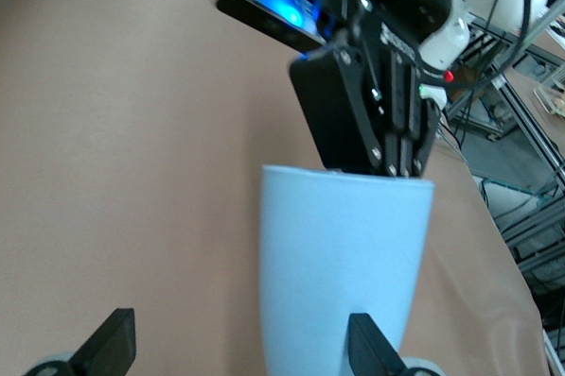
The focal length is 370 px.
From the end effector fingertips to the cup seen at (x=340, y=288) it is 47 millimetres.
